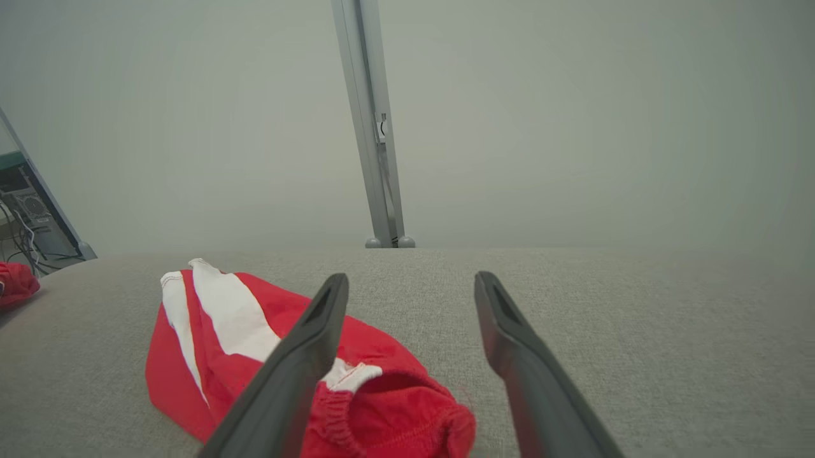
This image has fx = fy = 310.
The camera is 0.18 metres above the tabletop.
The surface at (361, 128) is 0.13 metres above the tabletop.
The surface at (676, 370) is 0.00 metres above the tabletop.
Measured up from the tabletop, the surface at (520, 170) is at 0.04 metres.
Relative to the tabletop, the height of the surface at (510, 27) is 0.27 metres.
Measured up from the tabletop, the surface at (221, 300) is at 0.05 metres.
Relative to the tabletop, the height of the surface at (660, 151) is 0.06 metres.
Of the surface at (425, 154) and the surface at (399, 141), the surface at (425, 154) is lower.
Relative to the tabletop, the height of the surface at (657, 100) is 0.15 metres.
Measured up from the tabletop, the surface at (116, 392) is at 0.00 metres.
